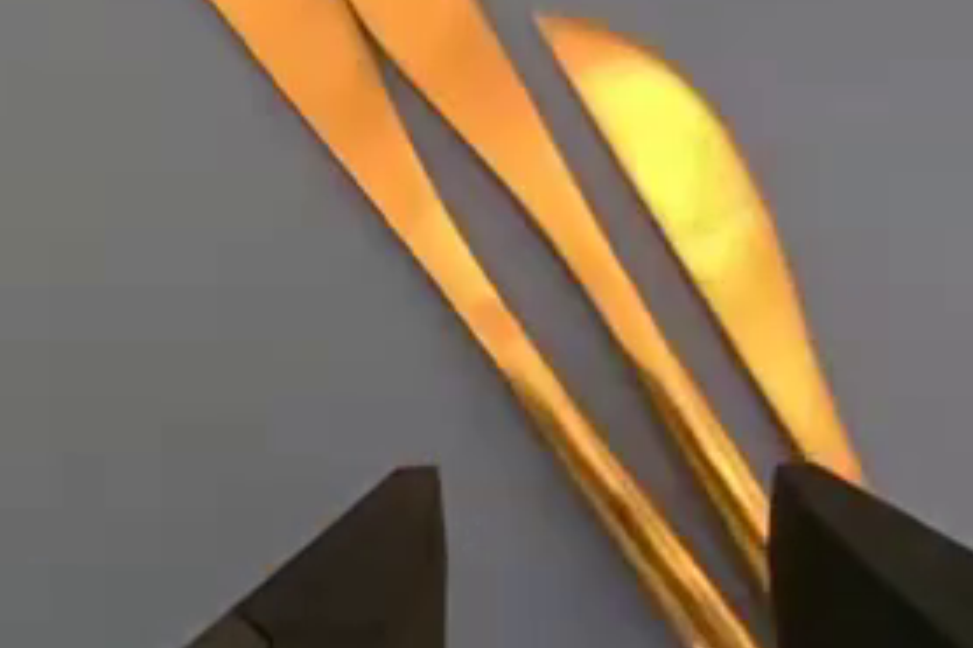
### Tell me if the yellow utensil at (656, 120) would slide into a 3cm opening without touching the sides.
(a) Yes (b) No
(a)

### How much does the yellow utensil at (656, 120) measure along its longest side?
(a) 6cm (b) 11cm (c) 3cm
(a)

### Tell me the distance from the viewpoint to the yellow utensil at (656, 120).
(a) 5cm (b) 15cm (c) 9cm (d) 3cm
(b)

